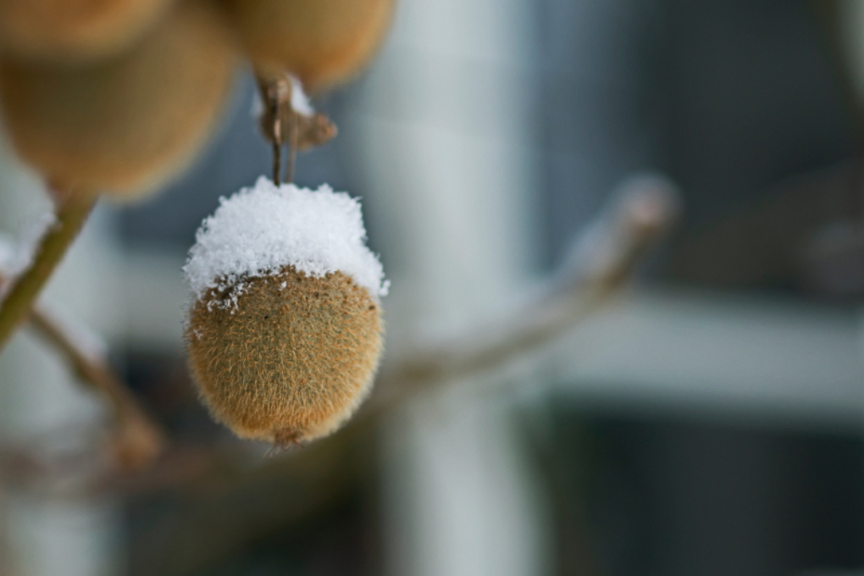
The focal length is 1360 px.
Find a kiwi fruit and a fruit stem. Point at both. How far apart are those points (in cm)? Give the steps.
Kiwi fruit: at (285, 354), depth: about 25.8 cm
Fruit stem: at (292, 147), depth: about 27.5 cm
Difference in the image plane: about 4.1 cm
Depth difference = 27.5 - 25.8 = 1.7 cm
Straight-line distance = sqrt(difference in the image plane^2 + depth difference^2) = sqrt(4.1^2 + 1.7^2) = 4.4 cm
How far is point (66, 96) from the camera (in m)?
0.279
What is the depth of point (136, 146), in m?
0.288
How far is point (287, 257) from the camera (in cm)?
26.4
